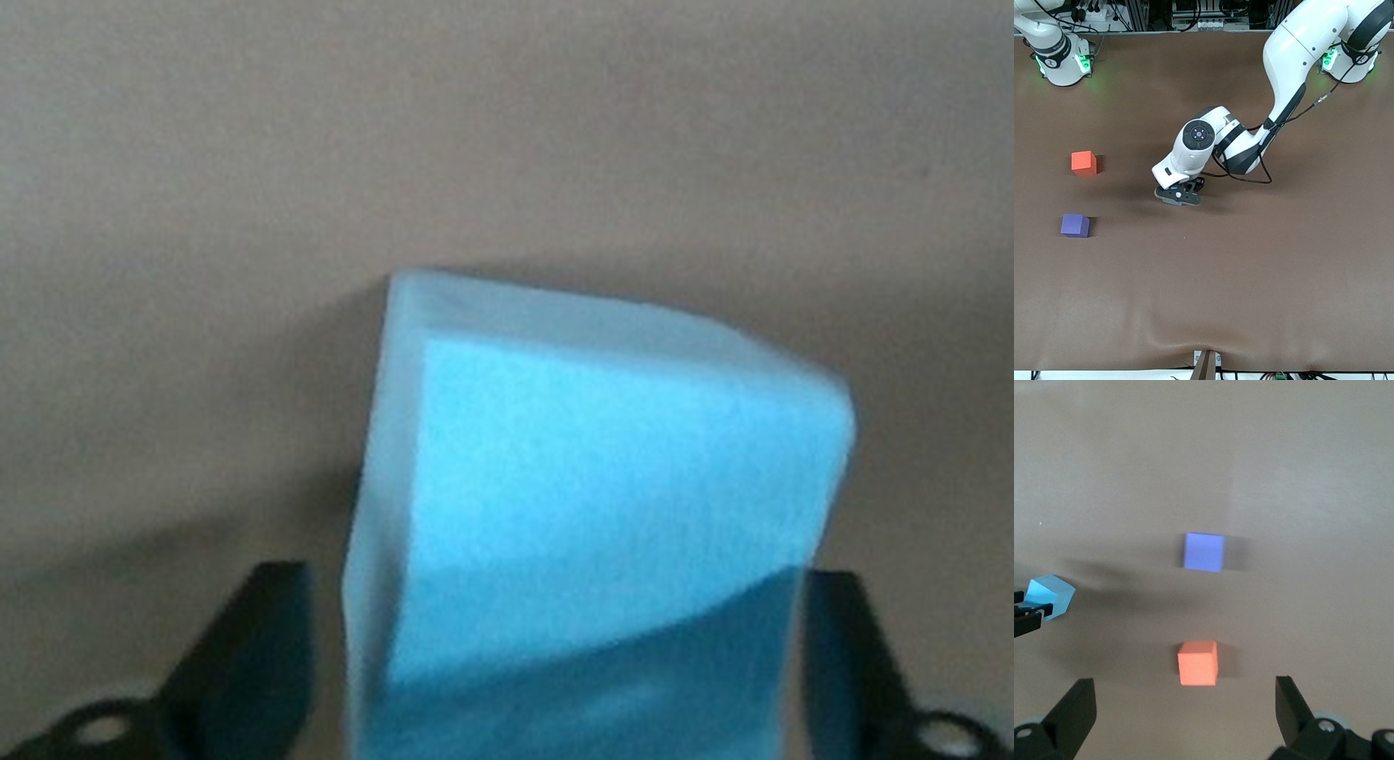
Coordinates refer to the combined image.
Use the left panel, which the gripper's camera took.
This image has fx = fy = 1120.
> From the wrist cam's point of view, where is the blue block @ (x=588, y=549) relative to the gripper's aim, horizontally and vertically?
Right by 0.2 in and up by 0.8 in.
